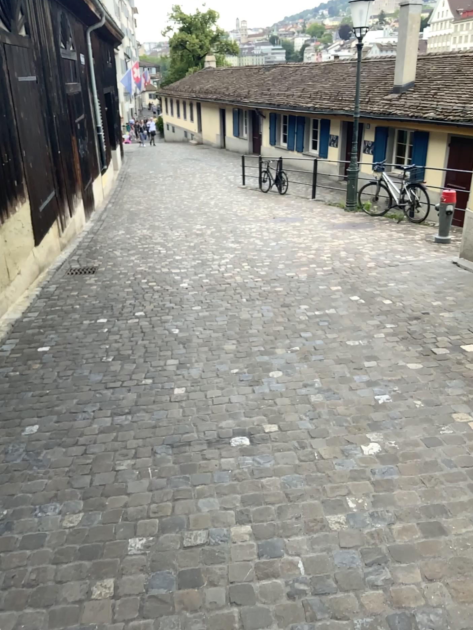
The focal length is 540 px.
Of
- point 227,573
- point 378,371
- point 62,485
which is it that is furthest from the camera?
point 378,371

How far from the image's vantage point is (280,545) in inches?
82.0

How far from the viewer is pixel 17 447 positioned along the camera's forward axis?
2928 millimetres

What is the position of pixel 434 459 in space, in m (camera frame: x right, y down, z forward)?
(0.92, 0.68, 2.54)

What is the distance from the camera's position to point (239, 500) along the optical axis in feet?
7.74

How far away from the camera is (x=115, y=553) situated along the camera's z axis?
2106 millimetres

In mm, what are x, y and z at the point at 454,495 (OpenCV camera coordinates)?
(918, 761, 2294)

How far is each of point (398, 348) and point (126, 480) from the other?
2209 mm

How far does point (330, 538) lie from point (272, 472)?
50 centimetres

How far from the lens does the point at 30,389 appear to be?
3.68 meters

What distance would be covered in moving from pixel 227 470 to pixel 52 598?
3.08 feet

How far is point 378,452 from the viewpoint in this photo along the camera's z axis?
8.64 ft

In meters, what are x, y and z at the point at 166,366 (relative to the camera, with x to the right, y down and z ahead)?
(-0.50, 0.37, 3.86)

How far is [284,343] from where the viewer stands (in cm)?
415

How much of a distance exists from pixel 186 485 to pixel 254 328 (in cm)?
214

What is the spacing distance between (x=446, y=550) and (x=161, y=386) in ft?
6.67

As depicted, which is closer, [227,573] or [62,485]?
[227,573]

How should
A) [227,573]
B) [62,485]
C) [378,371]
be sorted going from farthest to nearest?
[378,371] > [62,485] > [227,573]

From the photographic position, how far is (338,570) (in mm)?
1945

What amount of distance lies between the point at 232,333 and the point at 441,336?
1607 millimetres

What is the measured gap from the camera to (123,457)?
9.04 ft
